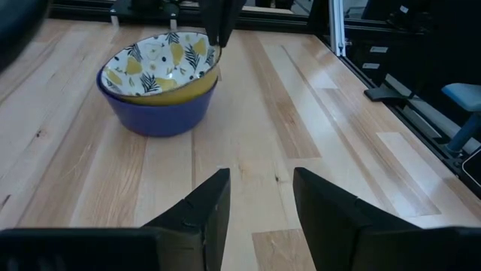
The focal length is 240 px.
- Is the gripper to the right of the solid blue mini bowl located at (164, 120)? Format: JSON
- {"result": true}
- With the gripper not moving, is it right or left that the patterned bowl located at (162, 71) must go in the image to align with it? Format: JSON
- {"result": "right"}
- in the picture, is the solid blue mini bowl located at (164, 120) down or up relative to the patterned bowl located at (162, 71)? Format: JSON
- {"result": "down"}
